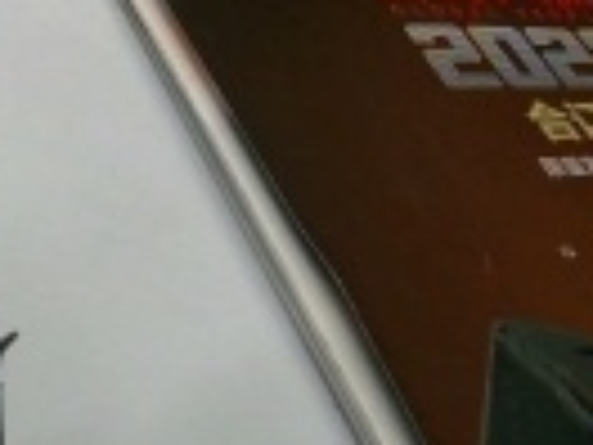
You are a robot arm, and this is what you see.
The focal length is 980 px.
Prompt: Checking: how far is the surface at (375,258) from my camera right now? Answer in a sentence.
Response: The estimated depth of the surface at (375,258) from the camera is 185 mm.

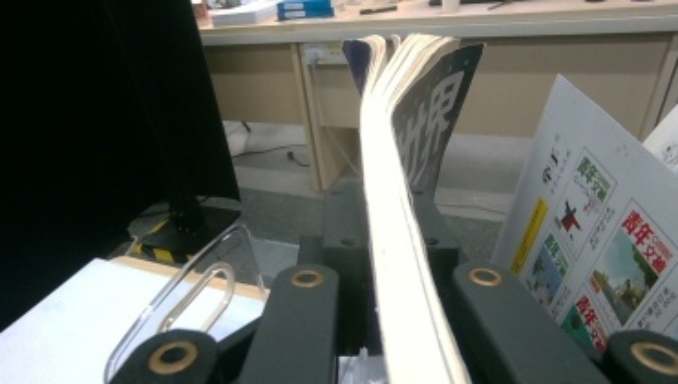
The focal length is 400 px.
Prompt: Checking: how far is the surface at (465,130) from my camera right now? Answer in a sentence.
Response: The estimated depth of the surface at (465,130) from the camera is 1434 mm.

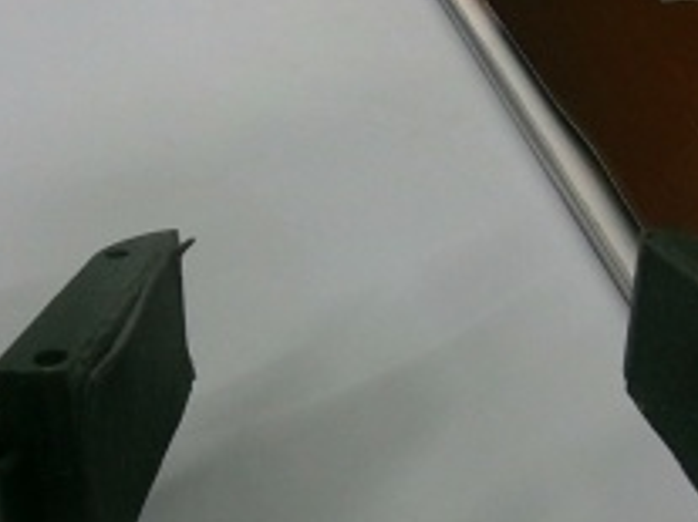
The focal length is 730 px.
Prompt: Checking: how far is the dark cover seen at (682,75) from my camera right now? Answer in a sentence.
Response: The estimated depth of the dark cover seen at (682,75) from the camera is 193 mm.

